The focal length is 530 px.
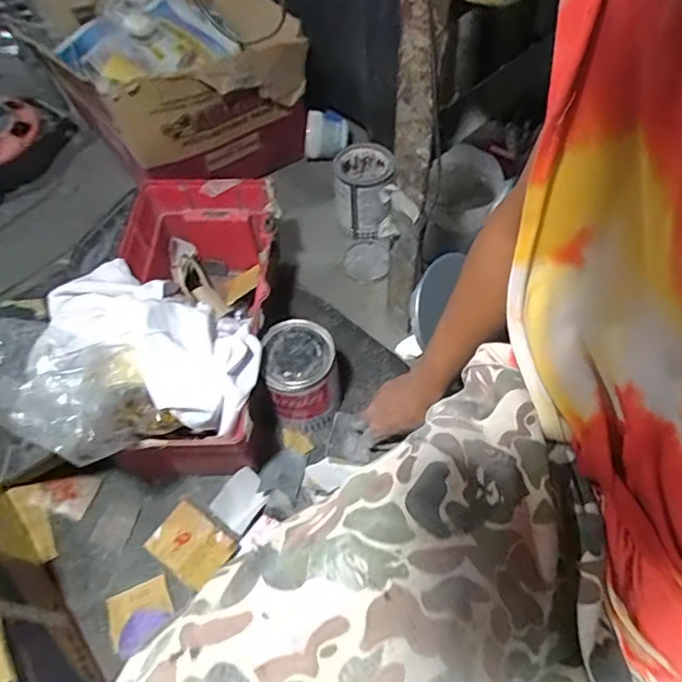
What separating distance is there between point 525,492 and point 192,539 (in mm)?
509

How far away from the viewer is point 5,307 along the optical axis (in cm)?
88.7

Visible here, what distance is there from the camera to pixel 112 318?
623 mm

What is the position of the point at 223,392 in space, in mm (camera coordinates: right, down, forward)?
(-131, 58, 596)

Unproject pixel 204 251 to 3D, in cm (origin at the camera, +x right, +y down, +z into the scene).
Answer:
(-22.0, -14.3, 86.7)

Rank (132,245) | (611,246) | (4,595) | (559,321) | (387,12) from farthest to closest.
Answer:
(387,12)
(132,245)
(4,595)
(559,321)
(611,246)

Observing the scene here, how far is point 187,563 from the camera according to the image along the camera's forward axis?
0.668 m

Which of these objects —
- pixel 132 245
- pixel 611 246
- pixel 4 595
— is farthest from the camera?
pixel 132 245

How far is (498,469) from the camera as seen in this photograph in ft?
1.014

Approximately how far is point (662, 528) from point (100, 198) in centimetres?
109.7

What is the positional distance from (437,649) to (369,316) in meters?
0.623

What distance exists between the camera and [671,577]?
29.0 centimetres

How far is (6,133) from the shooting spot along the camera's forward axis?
994 millimetres

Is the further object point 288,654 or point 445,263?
point 445,263

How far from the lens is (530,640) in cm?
29.5

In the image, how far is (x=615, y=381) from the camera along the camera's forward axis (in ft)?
1.040

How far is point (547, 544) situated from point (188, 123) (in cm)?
81.5

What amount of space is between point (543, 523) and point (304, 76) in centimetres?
85.3

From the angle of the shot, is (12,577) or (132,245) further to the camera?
(132,245)

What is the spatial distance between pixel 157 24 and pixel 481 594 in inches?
41.61

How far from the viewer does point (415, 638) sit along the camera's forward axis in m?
0.238

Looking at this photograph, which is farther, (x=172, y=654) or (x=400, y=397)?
(x=400, y=397)

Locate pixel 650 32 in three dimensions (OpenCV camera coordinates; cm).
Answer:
(12.3, -12.2, 20.6)
